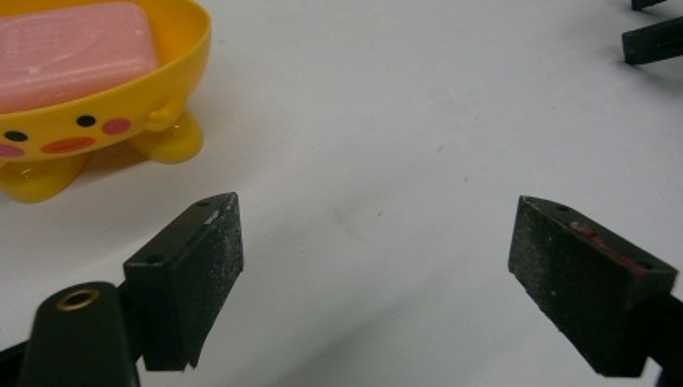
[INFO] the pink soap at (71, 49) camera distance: 130 millimeters
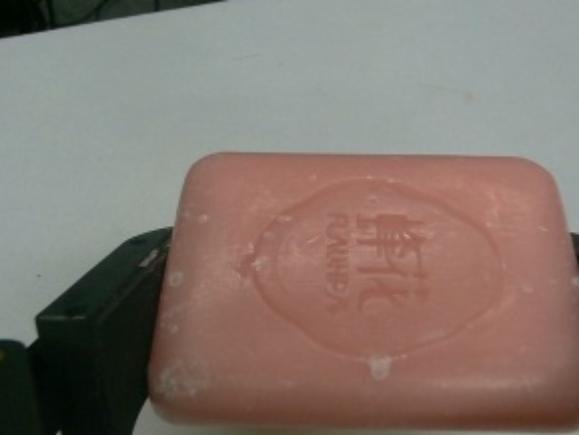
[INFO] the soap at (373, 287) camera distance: 74 millimeters
